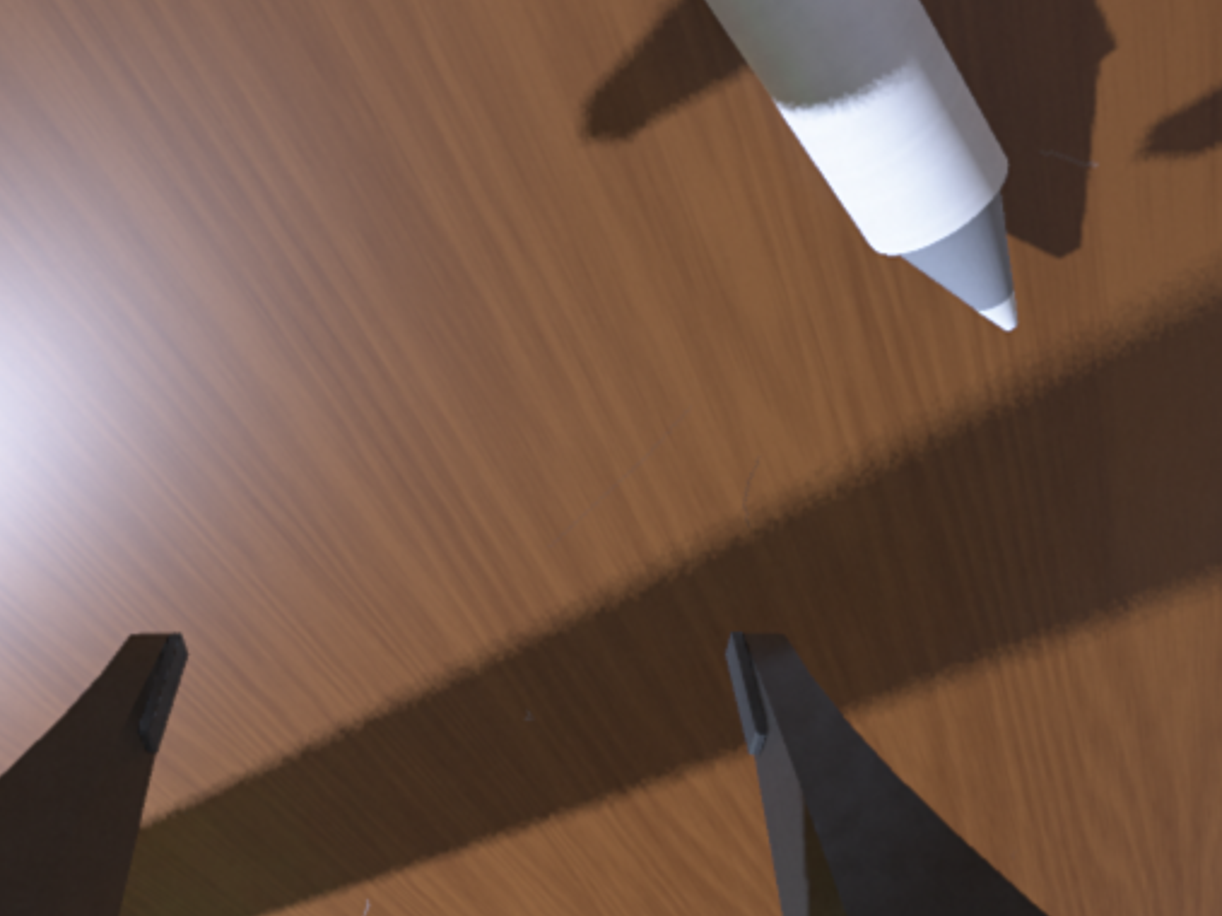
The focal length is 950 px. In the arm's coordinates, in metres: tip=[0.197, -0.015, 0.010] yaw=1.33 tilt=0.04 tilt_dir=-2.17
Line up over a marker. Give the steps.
Marker: at (883, 121)
Where the gripper would land: (478, 397)
Error right in the picture ~ 0.048 m
Error up in the picture ~ 0.050 m
Picture right, in the arm's axes = (cos(yaw), sin(yaw)) = (cos(1.33), sin(1.33)) = (0.238, 0.971)
Picture up, in the arm's axes = (-sin(yaw), cos(yaw)) = (-0.971, 0.238)
Move = error right * picture right + error up * picture up = 0.048 * (0.238, 0.971) + 0.050 * (-0.971, 0.238) = (-0.037, 0.059) m
New position = tip + move = (0.197, -0.015) + (-0.037, 0.059) = (0.160, 0.044) m
Distance to move = sqrt((-0.037)**2 + 0.059**2) = 0.070 m
Already lined up (within 0.02 m)? 0.070 >= 0.02, so no
